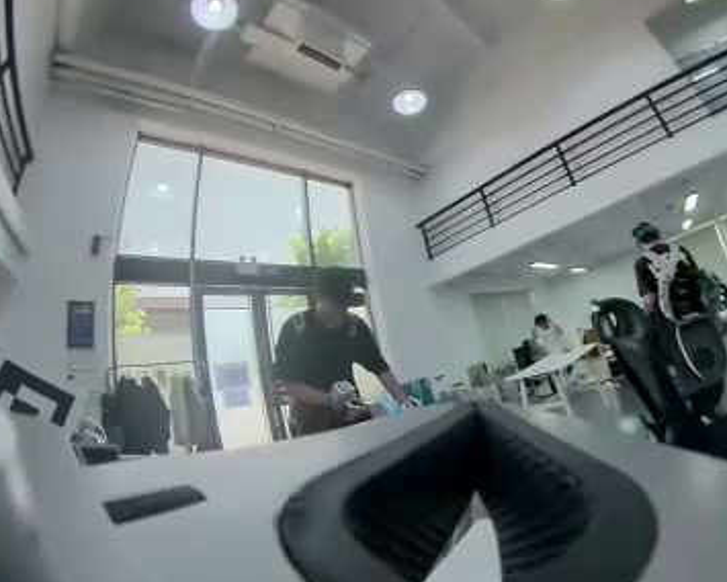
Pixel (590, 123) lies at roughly 3.0 meters from the camera.
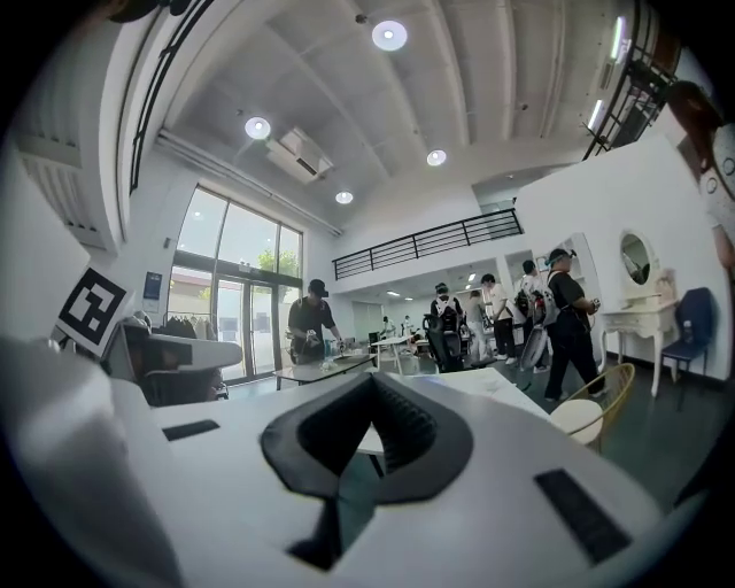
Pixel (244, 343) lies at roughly 3.3 meters from the camera.
